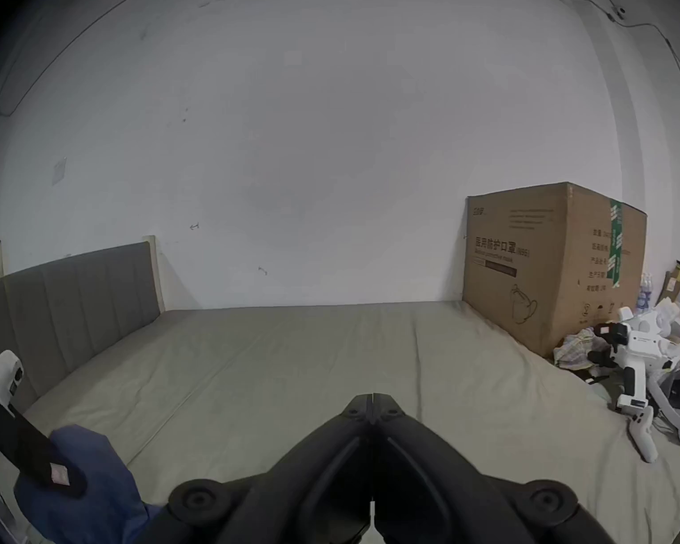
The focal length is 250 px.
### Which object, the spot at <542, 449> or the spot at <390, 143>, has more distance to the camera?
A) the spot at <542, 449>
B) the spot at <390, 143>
B)

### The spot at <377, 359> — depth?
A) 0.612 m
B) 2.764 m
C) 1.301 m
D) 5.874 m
A)

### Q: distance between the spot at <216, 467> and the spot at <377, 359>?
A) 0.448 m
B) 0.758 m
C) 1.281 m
A)

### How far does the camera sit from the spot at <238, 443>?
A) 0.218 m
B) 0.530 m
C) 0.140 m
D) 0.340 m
D)

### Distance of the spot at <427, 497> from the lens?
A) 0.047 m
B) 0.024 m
A)

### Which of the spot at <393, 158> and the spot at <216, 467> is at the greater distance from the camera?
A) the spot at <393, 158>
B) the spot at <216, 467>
A)

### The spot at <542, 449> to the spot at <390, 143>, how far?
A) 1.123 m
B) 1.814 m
A)

